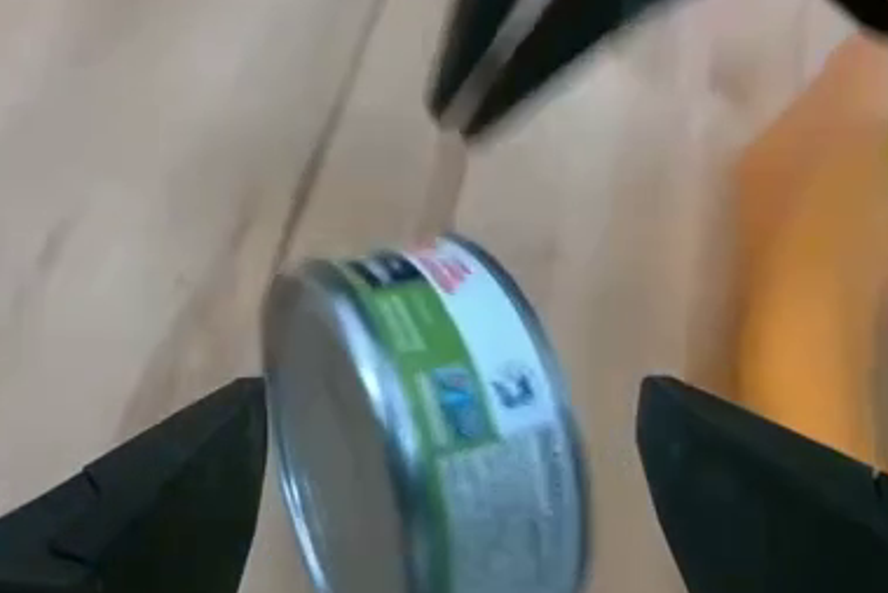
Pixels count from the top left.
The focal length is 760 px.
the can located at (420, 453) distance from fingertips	1.2 cm
